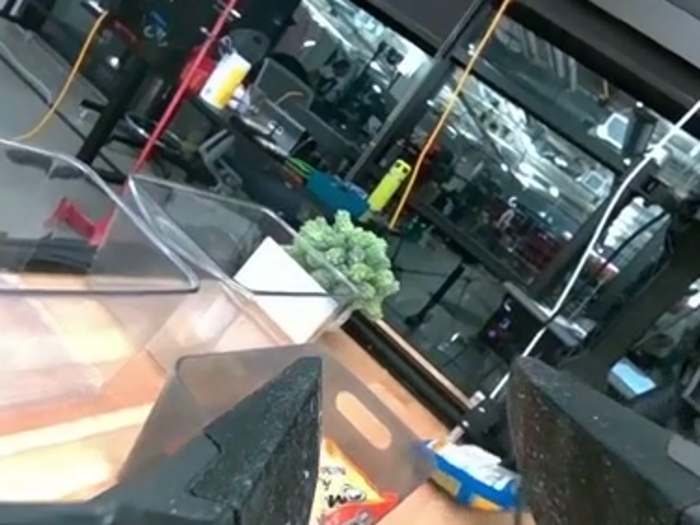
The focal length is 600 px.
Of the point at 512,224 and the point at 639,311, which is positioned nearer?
the point at 639,311

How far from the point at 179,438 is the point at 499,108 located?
11.665 ft

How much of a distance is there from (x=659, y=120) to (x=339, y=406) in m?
3.349

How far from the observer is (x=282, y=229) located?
71.6 cm

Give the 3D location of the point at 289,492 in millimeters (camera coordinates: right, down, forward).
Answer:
(-8, 30, 78)

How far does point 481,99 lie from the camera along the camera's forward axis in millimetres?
3630

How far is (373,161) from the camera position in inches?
138.82

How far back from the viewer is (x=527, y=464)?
0.093 meters

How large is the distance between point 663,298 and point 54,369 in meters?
0.631

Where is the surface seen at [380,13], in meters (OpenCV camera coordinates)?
(0.183, -1.471, 3.585)

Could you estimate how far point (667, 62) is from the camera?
122.59 inches

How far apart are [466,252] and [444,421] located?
2937 millimetres

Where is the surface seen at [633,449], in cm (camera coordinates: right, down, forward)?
(3.3, 2.2, 6.8)

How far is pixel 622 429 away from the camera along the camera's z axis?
0.244ft

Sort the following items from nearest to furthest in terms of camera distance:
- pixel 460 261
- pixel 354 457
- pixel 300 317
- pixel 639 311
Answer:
pixel 354 457
pixel 300 317
pixel 639 311
pixel 460 261

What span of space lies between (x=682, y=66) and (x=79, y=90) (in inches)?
124.63

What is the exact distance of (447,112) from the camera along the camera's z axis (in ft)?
11.757

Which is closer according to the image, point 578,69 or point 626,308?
point 626,308

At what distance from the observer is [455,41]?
3475mm

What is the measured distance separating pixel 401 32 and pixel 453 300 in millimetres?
1634

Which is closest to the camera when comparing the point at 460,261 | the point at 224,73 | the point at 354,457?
the point at 354,457

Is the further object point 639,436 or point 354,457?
point 354,457

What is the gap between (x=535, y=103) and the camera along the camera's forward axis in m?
3.466
